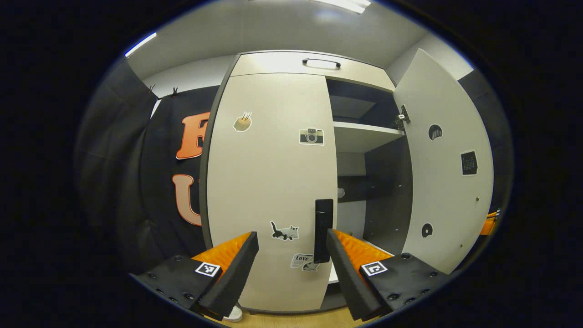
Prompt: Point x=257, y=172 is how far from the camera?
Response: 10.2 in.

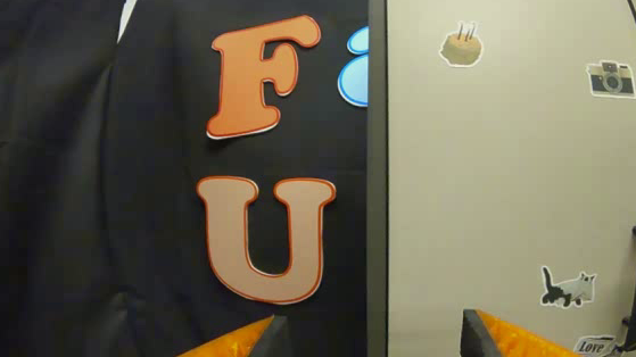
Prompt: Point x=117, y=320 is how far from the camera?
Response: 27.5 in.

